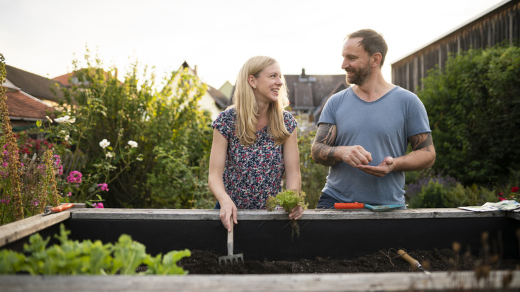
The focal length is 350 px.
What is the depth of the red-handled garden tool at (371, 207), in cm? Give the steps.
Edges: (333, 205), (404, 208)
Real size parallel to the image plane ≈ 38.3 cm
Size in pixels = √((404 − 333)² + (208 − 205)²) = 71 px
Distance = focal length × real size / size in pixels = 350 × 38.3 / 71 = 188.8 cm
